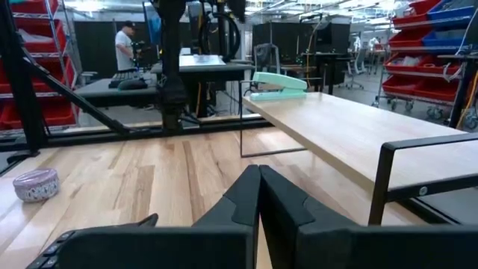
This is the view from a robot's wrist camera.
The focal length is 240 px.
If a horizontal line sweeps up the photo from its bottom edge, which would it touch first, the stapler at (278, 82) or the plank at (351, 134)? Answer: the plank
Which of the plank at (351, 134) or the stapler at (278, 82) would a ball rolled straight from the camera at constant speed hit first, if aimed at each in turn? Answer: the plank
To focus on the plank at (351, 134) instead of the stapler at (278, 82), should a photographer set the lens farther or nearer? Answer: nearer
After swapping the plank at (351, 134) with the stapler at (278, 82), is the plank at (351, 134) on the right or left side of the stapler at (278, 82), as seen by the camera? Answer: left
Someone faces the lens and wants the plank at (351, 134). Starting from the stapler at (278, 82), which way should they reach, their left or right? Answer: left
